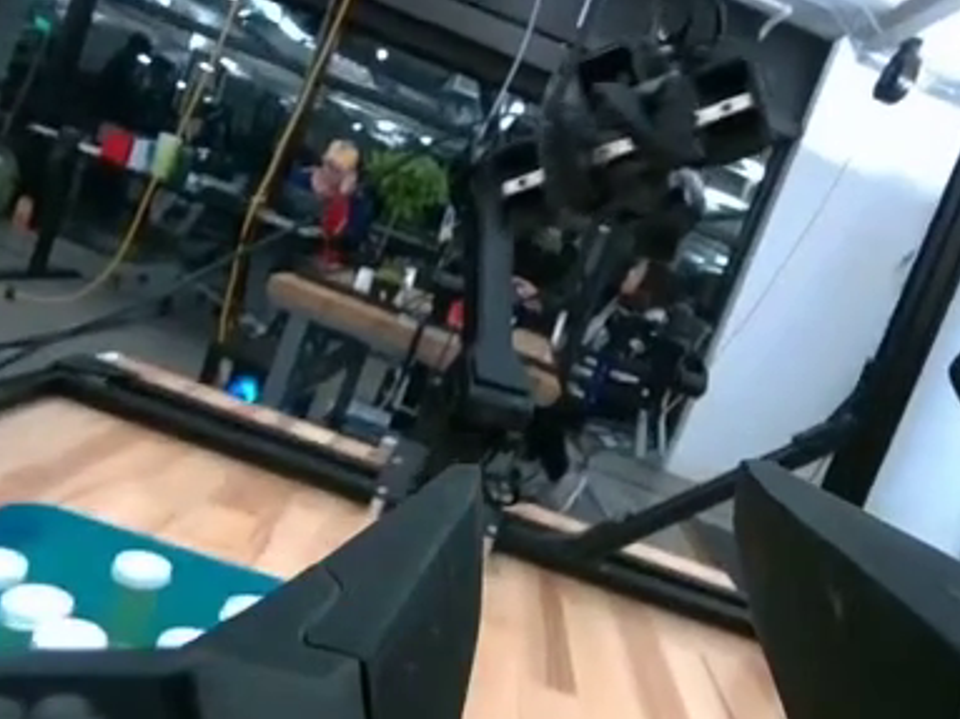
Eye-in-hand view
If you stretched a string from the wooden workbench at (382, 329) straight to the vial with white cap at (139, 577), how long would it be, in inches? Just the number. 73.4
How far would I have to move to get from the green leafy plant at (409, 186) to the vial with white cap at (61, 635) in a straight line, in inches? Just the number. 104.0
